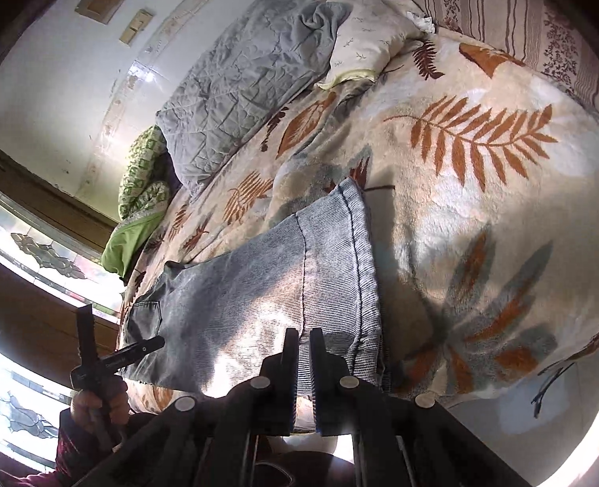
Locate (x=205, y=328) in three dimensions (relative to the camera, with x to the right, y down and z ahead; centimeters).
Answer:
(-11.3, 9.8, 26.0)

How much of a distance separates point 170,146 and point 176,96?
16.5cm

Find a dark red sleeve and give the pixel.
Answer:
[64,453]

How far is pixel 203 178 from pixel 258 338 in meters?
0.56

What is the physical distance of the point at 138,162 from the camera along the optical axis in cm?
71.0

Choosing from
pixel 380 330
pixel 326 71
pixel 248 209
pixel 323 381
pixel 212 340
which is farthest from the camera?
pixel 326 71

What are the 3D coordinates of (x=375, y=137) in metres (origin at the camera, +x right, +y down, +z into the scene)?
(0.085, -0.122, 0.249)

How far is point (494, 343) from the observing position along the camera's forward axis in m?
0.10

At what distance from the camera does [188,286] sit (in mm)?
348

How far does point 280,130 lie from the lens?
47.0 cm

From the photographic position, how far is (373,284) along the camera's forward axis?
0.496 feet

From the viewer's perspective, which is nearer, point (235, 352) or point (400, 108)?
point (235, 352)

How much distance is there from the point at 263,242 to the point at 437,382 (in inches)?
8.22

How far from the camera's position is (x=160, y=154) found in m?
0.77

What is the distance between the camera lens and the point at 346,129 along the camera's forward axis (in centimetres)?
30.3

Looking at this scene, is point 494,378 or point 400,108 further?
point 400,108

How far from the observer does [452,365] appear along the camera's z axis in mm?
116

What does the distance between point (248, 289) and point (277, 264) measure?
41 mm
